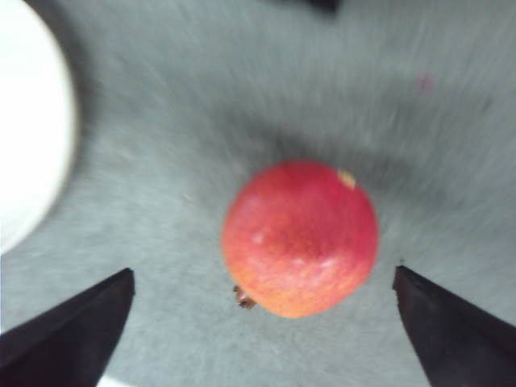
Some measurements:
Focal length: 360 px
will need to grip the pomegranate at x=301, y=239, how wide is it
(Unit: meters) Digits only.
0.077

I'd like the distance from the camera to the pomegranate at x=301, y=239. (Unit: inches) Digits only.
6.2

